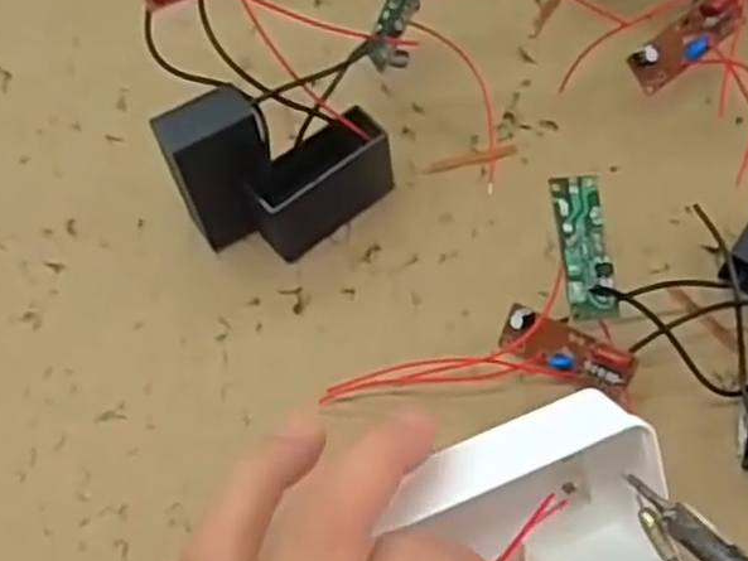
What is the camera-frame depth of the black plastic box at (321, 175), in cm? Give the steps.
Opposite edges: (257, 228), (386, 134)
True size across the view ≈ 5.3 cm
Apparent size = √((386 - 257)² + (228 - 134)²) = 160 px
Focal length ≈ 880 px
Depth = focal length · true size / apparent size = 880 · 5.3 / 160 = 29.1 cm
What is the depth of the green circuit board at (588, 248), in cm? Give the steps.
Opposite edges: (572, 176), (596, 319)
True size across the view ≈ 4.3 cm
Apparent size = √((596 - 572)² + (319 - 176)²) = 145 px
Depth = focal length · true size / apparent size = 880 · 4.3 / 145 = 26.1 cm
